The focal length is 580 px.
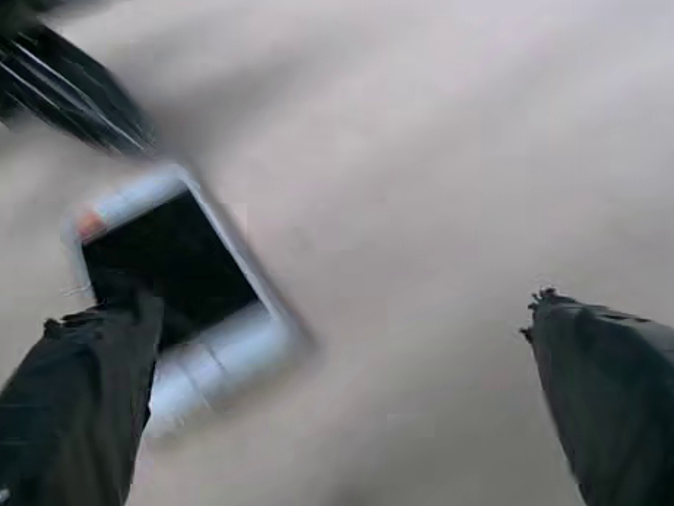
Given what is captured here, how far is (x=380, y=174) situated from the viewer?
0.205 metres

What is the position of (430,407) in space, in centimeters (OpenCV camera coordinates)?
(2.2, 3.7, 13.9)

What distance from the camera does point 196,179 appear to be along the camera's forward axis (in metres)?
0.226

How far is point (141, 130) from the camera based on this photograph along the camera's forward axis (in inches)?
8.75

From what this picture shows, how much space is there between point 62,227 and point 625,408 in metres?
0.213

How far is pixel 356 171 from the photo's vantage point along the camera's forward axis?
0.208 m

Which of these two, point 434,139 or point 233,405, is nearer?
point 233,405

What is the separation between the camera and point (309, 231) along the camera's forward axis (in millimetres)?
192

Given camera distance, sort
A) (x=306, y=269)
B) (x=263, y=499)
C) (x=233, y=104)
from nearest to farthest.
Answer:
(x=263, y=499)
(x=306, y=269)
(x=233, y=104)

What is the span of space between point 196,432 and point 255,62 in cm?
18.8

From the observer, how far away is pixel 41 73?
0.211 meters

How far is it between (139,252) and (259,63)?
11.8cm

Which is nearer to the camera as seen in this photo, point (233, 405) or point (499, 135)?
point (233, 405)

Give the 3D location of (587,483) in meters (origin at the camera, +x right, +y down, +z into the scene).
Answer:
(0.036, 0.033, 0.084)

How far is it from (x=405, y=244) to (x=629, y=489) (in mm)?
110

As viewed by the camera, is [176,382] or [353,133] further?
[353,133]

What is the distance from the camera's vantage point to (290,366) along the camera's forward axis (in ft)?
0.521

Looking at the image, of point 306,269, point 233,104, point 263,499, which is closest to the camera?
point 263,499

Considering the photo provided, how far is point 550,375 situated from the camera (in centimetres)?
9.4

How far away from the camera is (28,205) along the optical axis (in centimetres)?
24.1

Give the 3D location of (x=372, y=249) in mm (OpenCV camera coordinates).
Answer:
(11, -1, 181)

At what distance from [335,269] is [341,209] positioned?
0.089ft

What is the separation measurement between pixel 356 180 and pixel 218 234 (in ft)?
0.172
